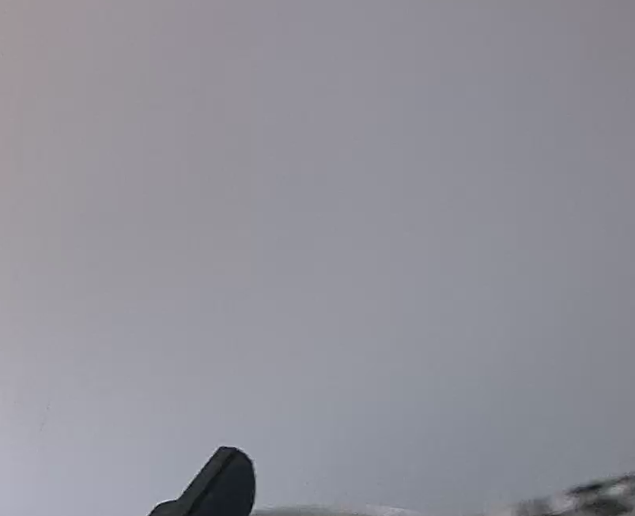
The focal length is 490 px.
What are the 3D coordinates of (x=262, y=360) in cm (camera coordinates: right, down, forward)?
(-5.2, 9.1, 43.6)

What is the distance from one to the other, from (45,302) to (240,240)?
21.7cm

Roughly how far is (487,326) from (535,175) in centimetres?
17.2

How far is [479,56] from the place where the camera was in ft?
1.582

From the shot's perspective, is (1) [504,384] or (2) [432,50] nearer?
(1) [504,384]

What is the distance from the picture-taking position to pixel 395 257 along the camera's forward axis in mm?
453

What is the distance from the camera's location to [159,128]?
18.33 inches

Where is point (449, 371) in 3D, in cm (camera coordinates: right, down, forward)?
(12.3, 10.8, 43.8)

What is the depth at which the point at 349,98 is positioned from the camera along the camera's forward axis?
472 millimetres

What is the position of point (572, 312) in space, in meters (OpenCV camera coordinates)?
(0.262, 0.054, 0.451)

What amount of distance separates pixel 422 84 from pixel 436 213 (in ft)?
0.461

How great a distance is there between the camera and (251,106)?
0.469 m

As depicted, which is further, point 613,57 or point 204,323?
point 613,57

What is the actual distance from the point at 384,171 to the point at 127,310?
0.280 metres

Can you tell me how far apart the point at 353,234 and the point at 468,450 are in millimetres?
236

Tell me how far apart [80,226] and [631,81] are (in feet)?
2.148

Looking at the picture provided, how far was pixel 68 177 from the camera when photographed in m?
0.460

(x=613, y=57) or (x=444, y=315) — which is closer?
(x=444, y=315)

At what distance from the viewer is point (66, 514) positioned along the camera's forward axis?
0.402 metres

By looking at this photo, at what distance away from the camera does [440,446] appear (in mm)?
426

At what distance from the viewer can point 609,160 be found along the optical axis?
47.8 centimetres
